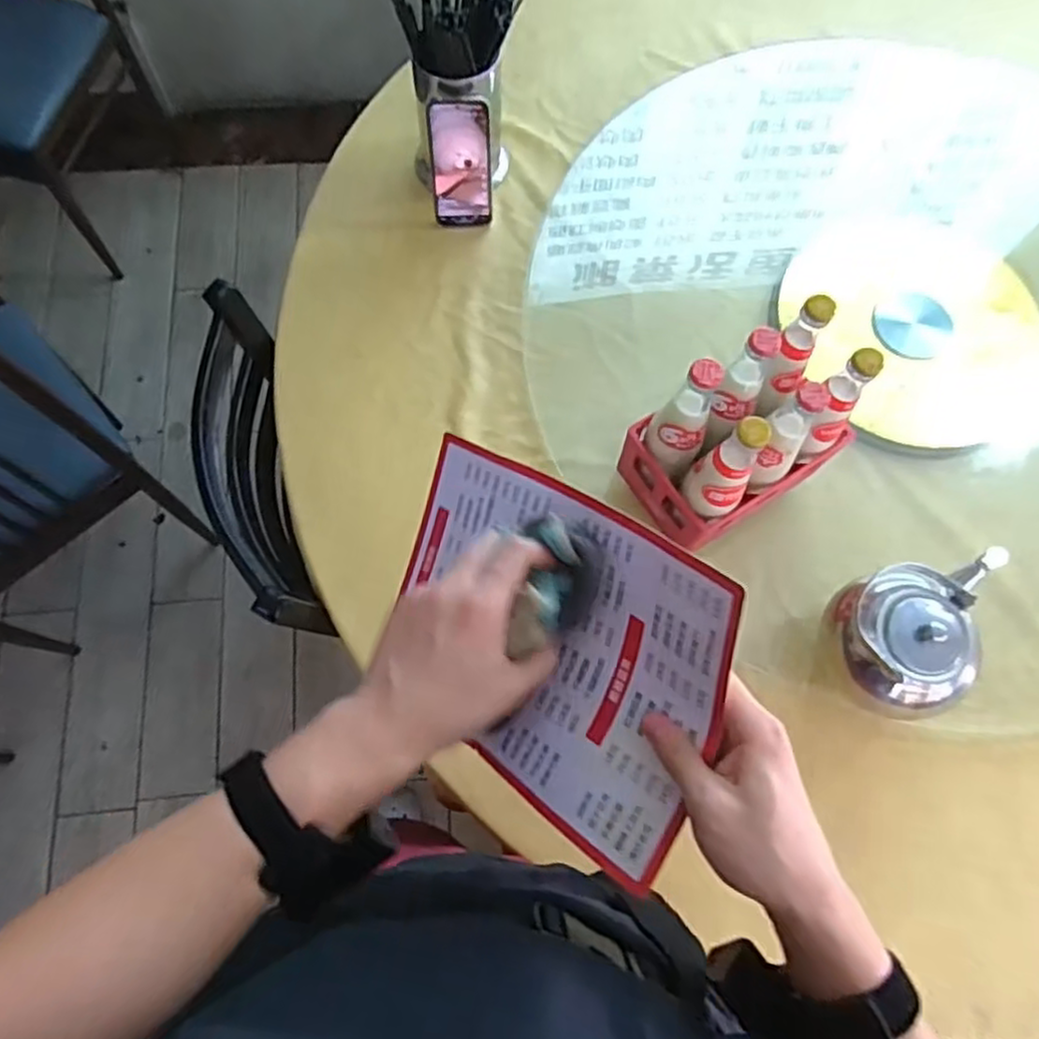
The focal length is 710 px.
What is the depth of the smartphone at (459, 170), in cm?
89.3
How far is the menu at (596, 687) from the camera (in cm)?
47.5
